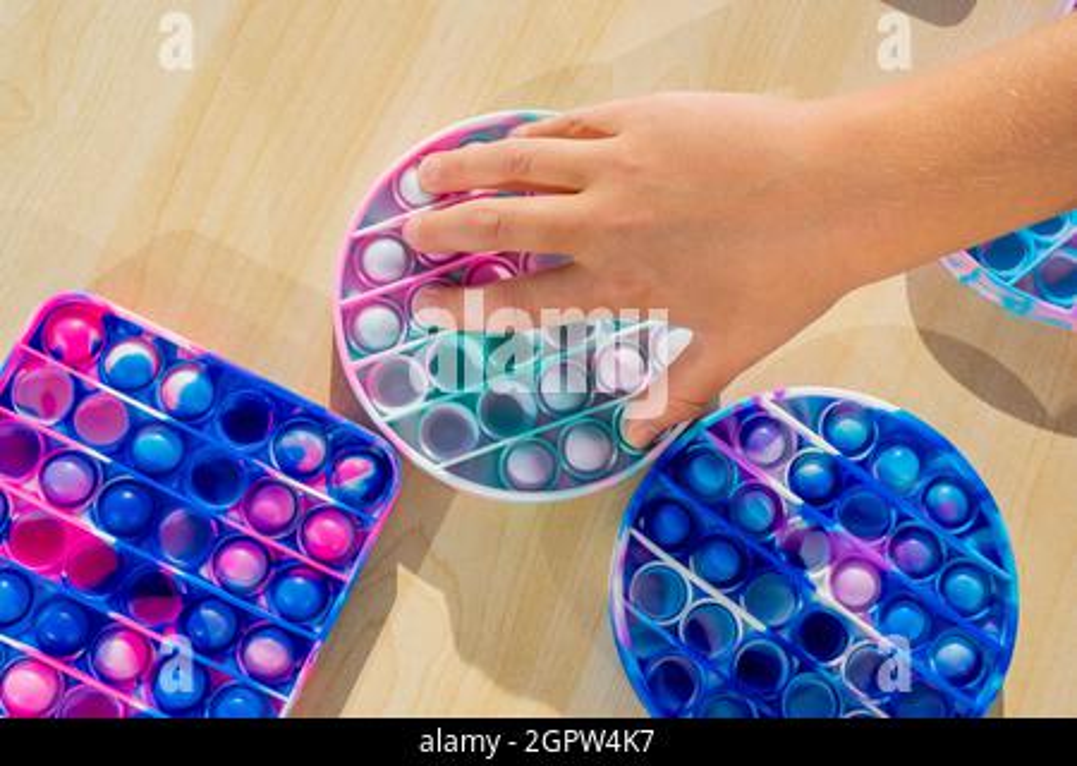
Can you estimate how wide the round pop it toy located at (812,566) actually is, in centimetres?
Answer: About 12.5 cm, judging by the image.
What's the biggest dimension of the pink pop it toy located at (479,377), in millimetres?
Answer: About 116 mm, I think.
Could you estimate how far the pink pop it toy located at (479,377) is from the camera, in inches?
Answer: Looks like 21.1 in.
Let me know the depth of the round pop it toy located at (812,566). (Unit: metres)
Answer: I'd say 0.538 m.
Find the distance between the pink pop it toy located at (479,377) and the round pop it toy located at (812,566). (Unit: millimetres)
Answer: I'd say 120 mm.
